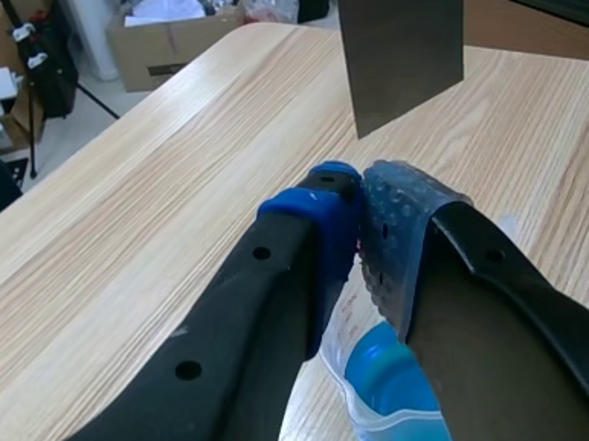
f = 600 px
Work out which of pixel (9, 267) and pixel (72, 131) is closer to the camera.
1. pixel (9, 267)
2. pixel (72, 131)
1

Give me the depth of pixel (394, 144).
1. 48 cm
2. 27 cm
1

Tell me how far into the scene pixel (34, 342) sits, measured from the camera.
1. 39 cm
2. 82 cm
3. 352 cm
4. 169 cm
1

Judge whether pixel (362, 191) lies more than 7 cm away from the camera.
1. No
2. Yes
2

Can you tell if pixel (125, 78) is closer to the camera than pixel (54, 258)?
1. Yes
2. No
2

